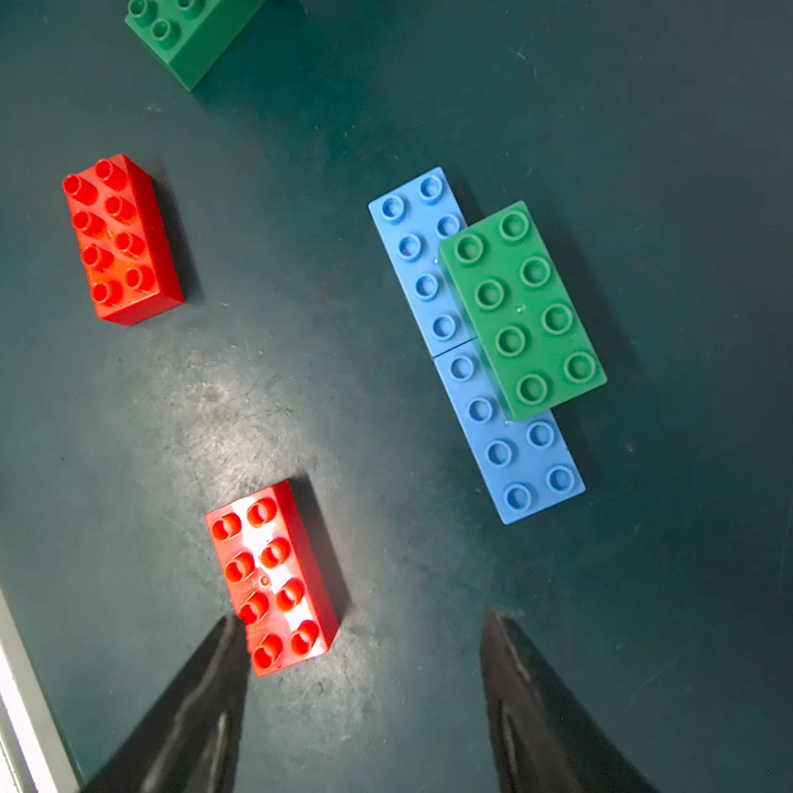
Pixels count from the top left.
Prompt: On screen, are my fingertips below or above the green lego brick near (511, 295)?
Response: The fingertips appear below the green lego brick near (511, 295) in the 2D image.

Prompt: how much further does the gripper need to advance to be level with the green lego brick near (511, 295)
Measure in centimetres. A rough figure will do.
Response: Approx. 9 centimeters.

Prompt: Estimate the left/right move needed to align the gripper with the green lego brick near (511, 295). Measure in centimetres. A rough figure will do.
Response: From here, 6 centimeters right.

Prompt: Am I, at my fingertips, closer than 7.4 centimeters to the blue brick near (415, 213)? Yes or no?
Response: No.

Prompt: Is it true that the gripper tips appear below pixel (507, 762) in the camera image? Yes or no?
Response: No.

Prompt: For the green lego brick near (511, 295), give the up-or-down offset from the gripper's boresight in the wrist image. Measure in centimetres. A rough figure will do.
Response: Jog 5 centimeters up.

